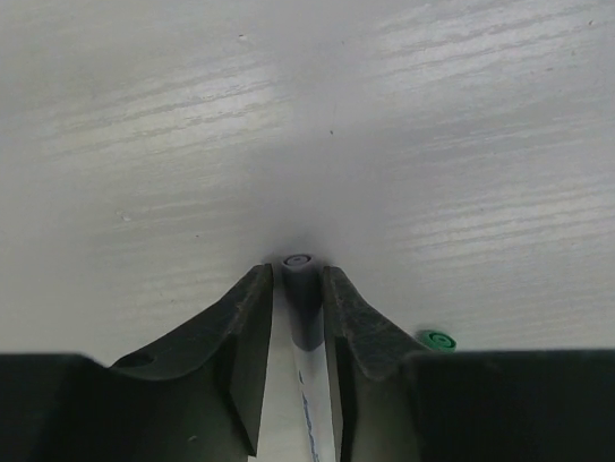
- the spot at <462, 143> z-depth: 136 mm
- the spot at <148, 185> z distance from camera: 142 mm
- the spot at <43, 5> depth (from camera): 126 mm
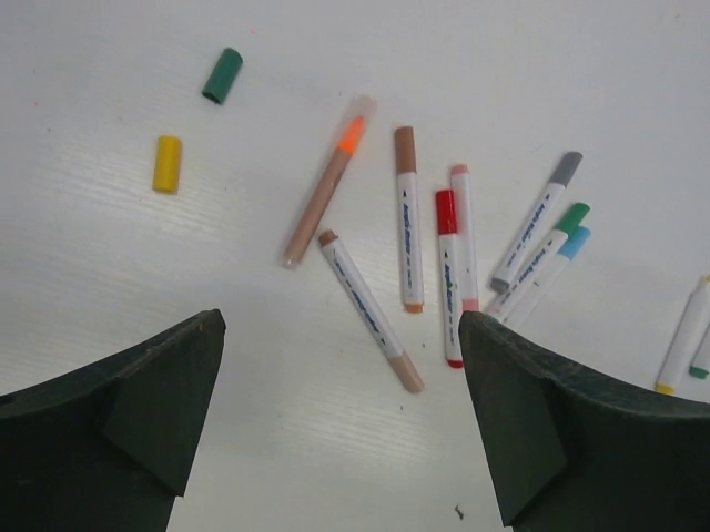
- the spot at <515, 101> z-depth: 313 mm
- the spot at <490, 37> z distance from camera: 305 mm
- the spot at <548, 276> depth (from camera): 316 mm
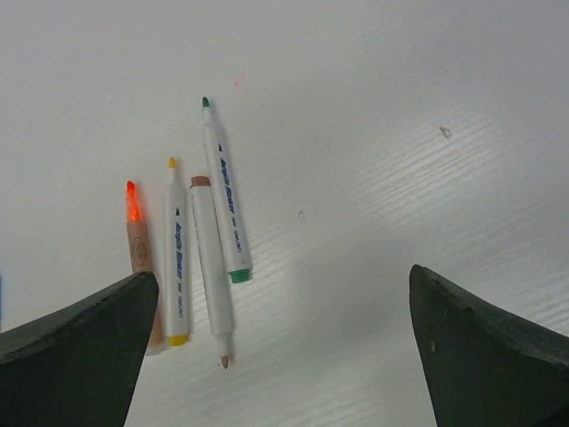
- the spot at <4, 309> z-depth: 291 mm
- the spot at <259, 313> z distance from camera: 253 mm
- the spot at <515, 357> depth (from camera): 75 mm
